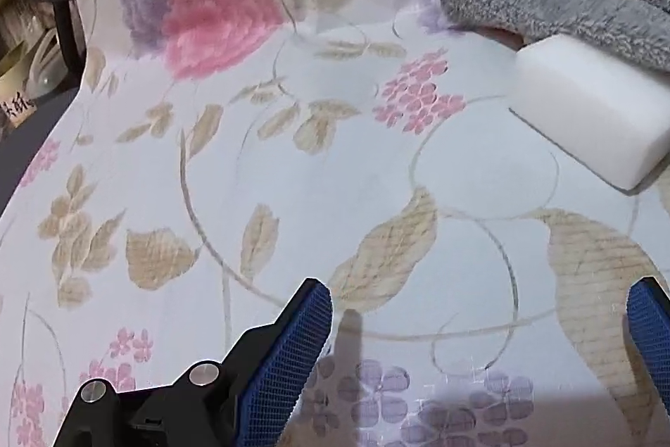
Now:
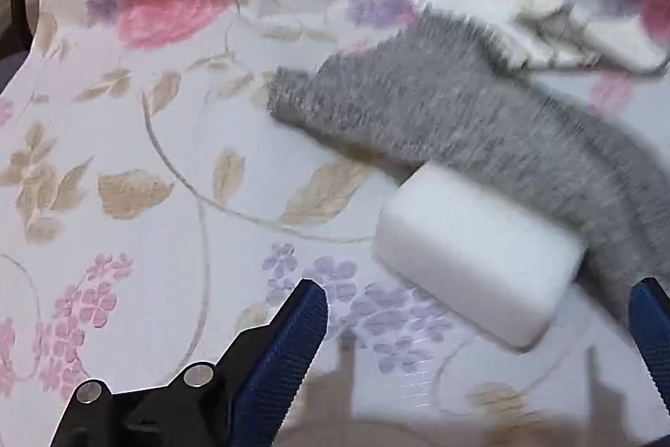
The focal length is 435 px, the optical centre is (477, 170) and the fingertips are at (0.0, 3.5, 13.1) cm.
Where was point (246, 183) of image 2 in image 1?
[278, 253]
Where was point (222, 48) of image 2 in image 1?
[270, 74]
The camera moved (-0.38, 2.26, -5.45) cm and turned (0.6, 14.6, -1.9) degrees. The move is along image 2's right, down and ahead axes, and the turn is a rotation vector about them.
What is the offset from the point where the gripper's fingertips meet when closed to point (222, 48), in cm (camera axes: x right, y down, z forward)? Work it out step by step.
Match in image 1: (270, 74)
Lens distortion: too large to triangulate
Depth ≈ 25.3 cm
Right of the camera ≈ -17.5 cm
Down from the camera ≈ -8.4 cm
Offset = (right, down, depth) - fingertips = (-17.5, -8.4, 25.3) - (0.0, 3.5, 13.1) = (-17.5, -11.9, 12.2) cm
Between the fingers? no
